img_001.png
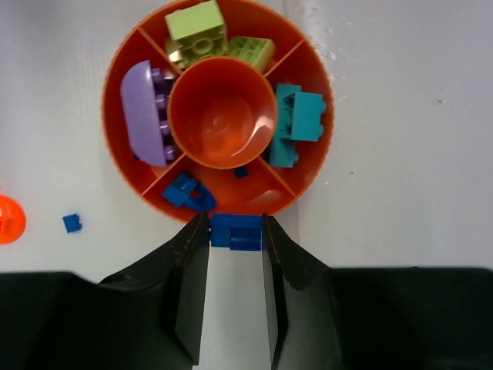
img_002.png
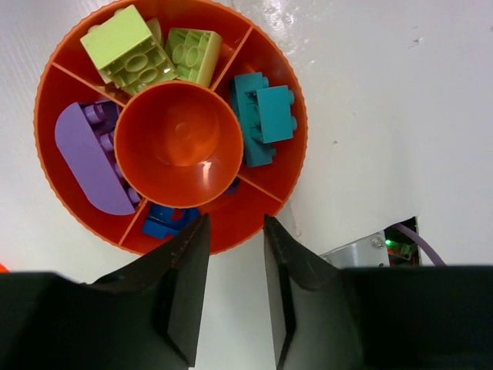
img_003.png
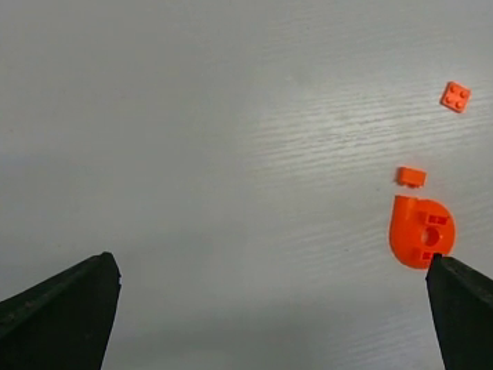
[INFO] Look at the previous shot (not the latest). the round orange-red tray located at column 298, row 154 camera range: 19.0 centimetres.
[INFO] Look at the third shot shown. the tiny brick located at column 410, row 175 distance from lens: 34.8 centimetres.
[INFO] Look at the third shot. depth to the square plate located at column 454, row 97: 35.4 centimetres.
